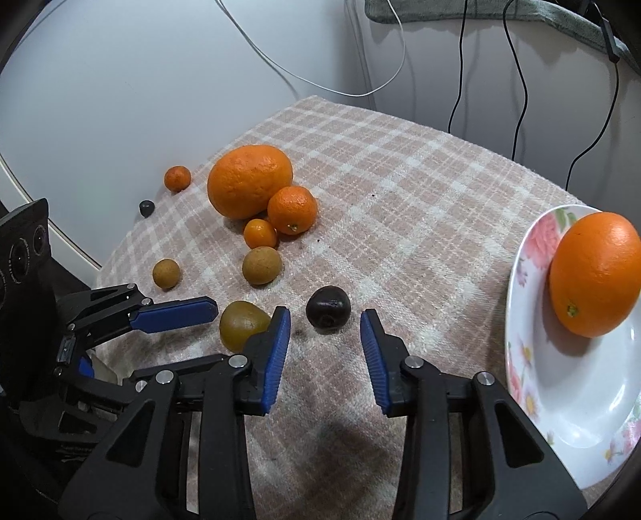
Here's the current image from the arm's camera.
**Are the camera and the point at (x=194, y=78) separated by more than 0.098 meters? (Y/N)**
Y

